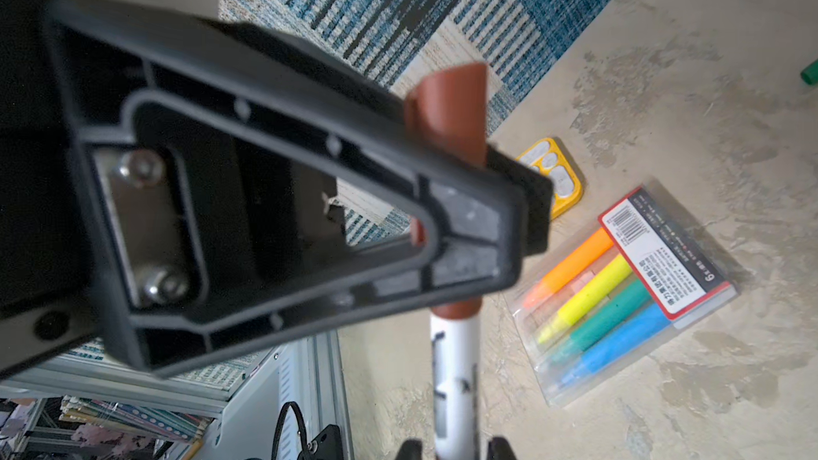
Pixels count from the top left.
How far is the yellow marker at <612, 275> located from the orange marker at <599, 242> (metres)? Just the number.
0.03

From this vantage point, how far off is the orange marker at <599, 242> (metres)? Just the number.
0.30

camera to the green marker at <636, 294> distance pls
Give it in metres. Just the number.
0.26

